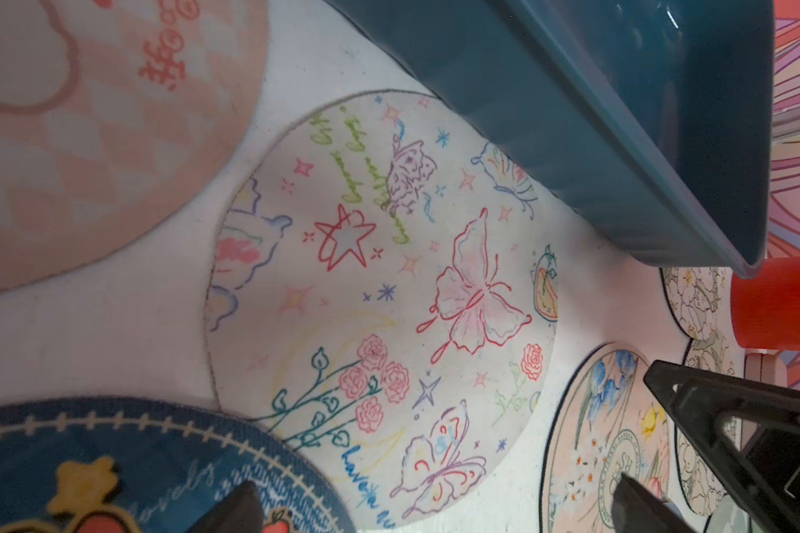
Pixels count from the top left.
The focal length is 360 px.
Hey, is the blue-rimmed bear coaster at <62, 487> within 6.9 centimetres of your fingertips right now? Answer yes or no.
no
